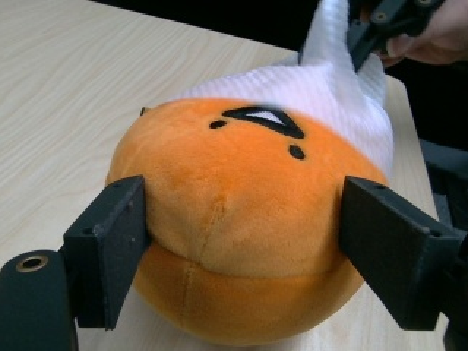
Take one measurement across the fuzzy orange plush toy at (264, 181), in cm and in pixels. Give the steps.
True span ≈ 10.1 cm
Edges: (203, 83), (341, 306)
Span in the image = √((341 − 203)² + (306 − 83)²) = 262 px
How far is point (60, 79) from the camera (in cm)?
30.2
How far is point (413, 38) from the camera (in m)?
0.200
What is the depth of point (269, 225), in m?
0.100
